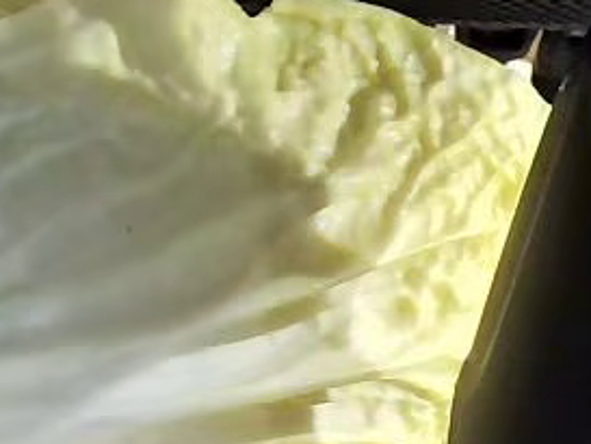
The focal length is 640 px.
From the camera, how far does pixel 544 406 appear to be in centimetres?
5.6

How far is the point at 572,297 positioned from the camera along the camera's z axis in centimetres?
5.1

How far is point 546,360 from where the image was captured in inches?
2.17

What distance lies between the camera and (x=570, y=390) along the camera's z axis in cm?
5.3
